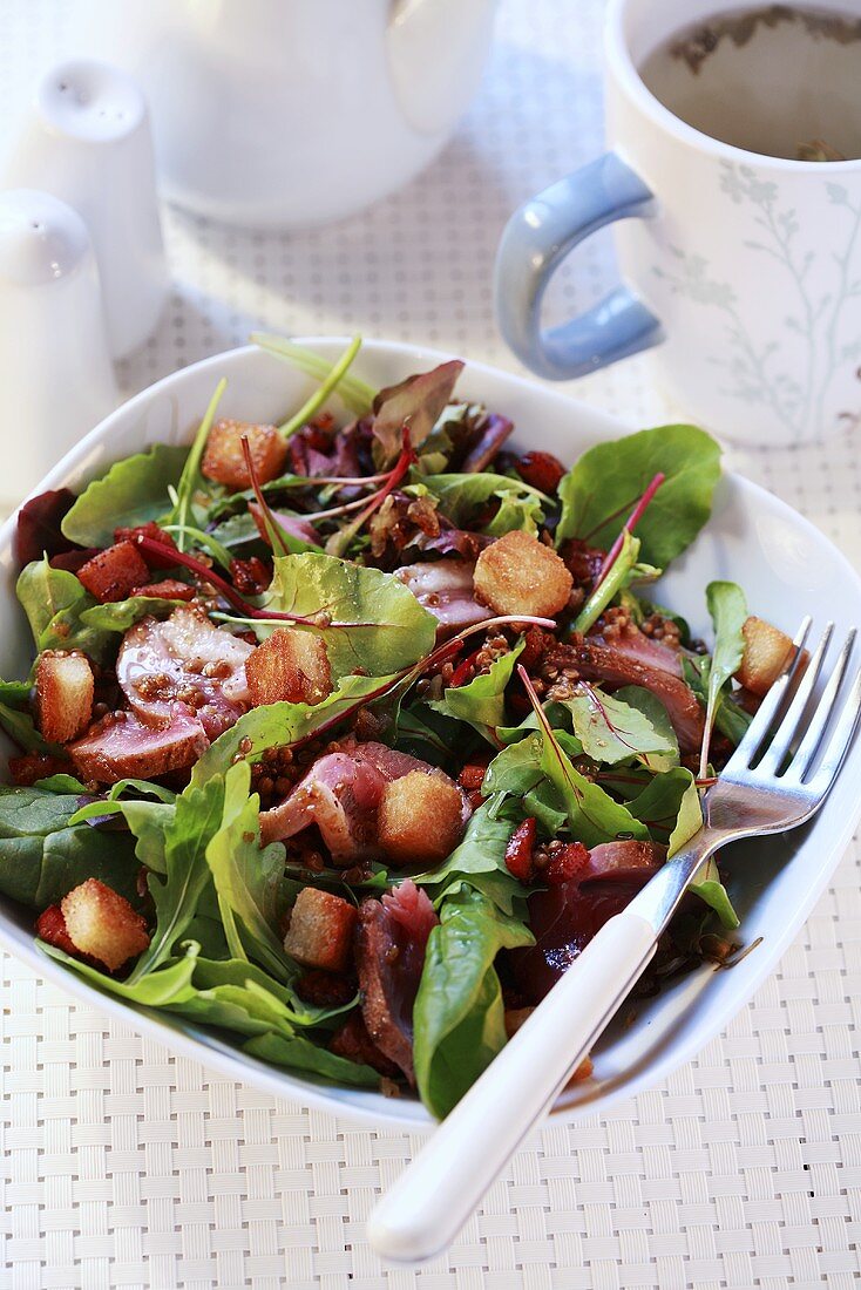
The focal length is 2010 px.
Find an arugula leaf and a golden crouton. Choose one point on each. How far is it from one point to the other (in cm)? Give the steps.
Arugula leaf: pixel (460, 998), depth ≈ 42.2 cm
Golden crouton: pixel (420, 817), depth ≈ 45.8 cm
Offset in the image plane ≈ 3.6 cm
Depth offset = 45.8 - 42.2 = 3.6 cm
Distance = √(offset in the image plane² + depth offset²) = √(3.6² + 3.6²) = 5.1 cm
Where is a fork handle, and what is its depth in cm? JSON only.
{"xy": [510, 1095], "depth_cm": 40.1}
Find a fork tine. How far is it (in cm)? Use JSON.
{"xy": [795, 710], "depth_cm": 49.3}
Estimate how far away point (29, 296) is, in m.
0.534
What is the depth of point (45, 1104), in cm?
49.1
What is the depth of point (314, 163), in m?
0.591
